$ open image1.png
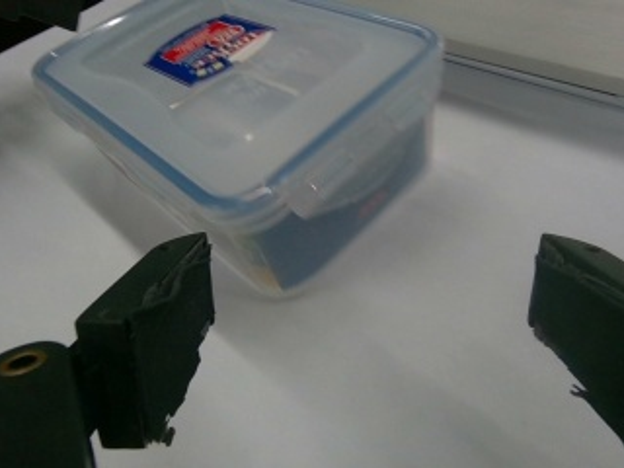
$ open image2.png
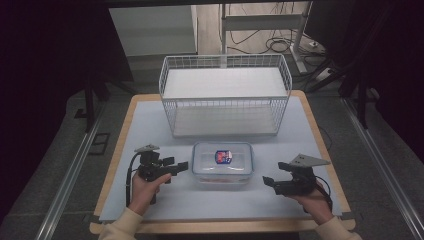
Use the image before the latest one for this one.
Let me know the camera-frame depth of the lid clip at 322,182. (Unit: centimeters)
Around 15.0 cm.

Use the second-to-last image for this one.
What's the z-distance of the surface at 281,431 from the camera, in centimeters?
Looks like 15.9 cm.

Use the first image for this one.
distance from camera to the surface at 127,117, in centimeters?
Somewhere near 18.2 cm.

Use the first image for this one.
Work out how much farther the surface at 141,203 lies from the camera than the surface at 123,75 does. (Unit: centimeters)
It's 4.9 cm deeper.

